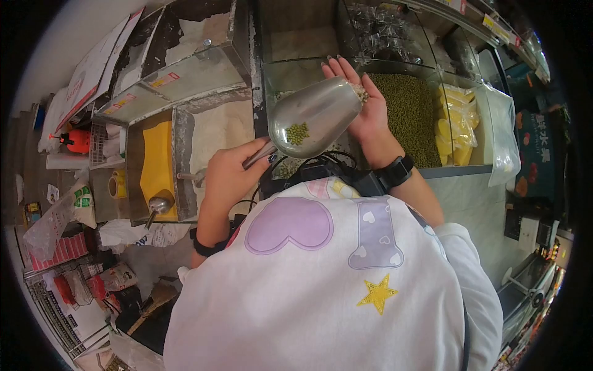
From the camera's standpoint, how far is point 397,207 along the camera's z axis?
6.50 inches

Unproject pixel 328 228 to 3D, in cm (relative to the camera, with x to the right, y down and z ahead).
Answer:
(3.5, 3.8, 16.5)

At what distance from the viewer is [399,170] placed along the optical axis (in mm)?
247

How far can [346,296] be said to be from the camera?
0.413 feet

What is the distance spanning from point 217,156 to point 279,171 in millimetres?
418

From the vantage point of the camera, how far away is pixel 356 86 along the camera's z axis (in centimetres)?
26.3

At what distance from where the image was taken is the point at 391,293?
0.12 metres

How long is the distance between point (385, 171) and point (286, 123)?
0.549 ft

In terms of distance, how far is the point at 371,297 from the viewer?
123 millimetres

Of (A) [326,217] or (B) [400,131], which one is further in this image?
(B) [400,131]

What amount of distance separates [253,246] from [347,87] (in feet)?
0.83

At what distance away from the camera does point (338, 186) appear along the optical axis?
0.887ft

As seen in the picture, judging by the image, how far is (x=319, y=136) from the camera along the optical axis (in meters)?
0.30

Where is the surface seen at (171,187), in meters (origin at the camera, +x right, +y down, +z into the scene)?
(-0.456, 0.001, 0.635)

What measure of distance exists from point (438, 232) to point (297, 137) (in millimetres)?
262

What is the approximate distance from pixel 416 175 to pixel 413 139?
38.0cm

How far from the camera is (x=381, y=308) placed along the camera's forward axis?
0.386 feet

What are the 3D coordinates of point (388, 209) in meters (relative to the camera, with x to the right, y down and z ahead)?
(0.096, 0.022, 0.165)

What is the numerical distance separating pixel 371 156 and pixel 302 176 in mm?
122
